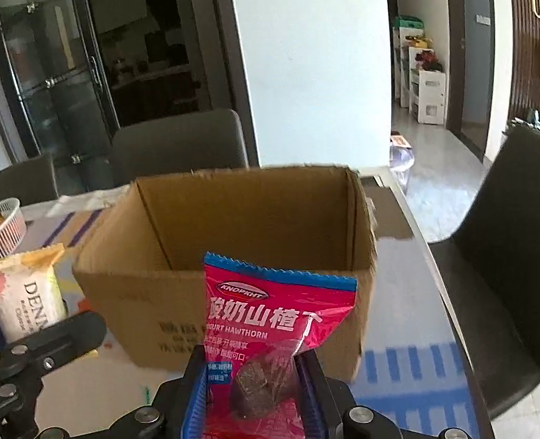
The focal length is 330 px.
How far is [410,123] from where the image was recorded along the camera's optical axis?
3.219 metres

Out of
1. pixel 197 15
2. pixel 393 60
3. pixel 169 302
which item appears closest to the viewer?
pixel 169 302

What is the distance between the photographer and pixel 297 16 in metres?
1.111

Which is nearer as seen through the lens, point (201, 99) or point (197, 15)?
point (197, 15)

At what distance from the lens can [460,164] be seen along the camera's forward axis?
2337mm

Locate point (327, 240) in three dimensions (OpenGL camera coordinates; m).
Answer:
(0.063, -0.022, -0.354)

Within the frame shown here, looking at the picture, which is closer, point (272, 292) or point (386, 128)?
point (272, 292)

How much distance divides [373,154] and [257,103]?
0.561 meters

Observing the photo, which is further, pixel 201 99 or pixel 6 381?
pixel 201 99

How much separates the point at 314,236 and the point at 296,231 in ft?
0.066

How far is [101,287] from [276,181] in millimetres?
189

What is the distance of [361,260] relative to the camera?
0.848ft

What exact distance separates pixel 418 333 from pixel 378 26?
1.232 meters

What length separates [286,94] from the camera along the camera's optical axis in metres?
1.306

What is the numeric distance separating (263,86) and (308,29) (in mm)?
318

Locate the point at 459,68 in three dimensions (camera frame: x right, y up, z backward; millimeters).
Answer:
(1940, 1625, -2687)

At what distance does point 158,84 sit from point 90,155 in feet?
6.063

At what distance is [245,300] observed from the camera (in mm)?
107

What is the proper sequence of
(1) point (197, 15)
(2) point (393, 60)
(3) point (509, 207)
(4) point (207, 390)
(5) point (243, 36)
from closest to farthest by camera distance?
(4) point (207, 390) < (3) point (509, 207) < (5) point (243, 36) < (1) point (197, 15) < (2) point (393, 60)

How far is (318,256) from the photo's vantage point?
1.213 ft

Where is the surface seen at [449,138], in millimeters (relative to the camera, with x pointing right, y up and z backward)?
(1773, 856, -2823)

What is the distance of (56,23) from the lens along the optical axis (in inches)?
47.94

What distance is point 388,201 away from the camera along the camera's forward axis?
536mm
